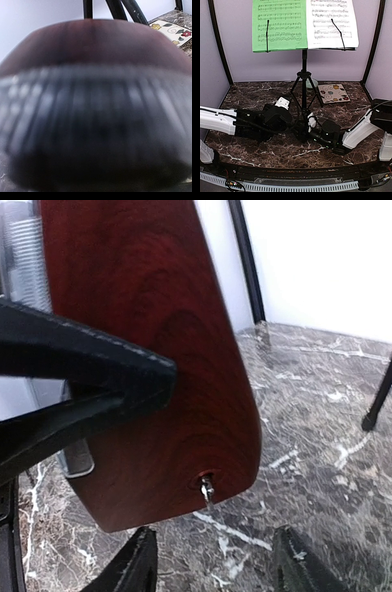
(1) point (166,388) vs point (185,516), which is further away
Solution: point (185,516)
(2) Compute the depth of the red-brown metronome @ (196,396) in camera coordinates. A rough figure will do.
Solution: 10 centimetres
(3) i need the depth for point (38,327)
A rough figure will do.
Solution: 5 centimetres
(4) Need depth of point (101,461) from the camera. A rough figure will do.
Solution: 11 centimetres
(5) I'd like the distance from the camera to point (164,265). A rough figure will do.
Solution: 7 centimetres
